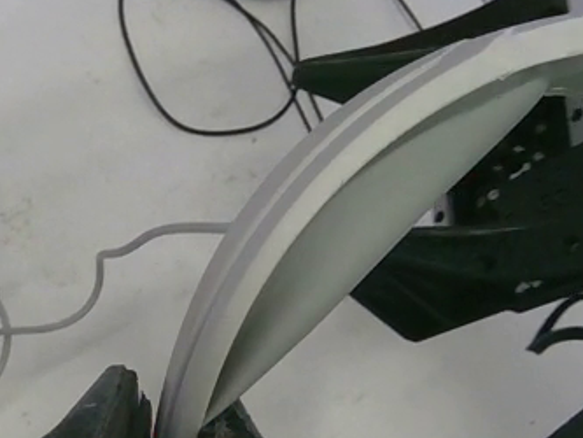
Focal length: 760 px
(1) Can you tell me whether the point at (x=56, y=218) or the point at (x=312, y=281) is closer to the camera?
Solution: point at (x=312, y=281)
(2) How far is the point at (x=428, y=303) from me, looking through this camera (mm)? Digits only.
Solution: 341
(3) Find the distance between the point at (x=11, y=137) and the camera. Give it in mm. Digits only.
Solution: 522
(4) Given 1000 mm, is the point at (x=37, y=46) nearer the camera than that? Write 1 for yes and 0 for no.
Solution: 1
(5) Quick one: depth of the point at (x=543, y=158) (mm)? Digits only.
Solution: 345
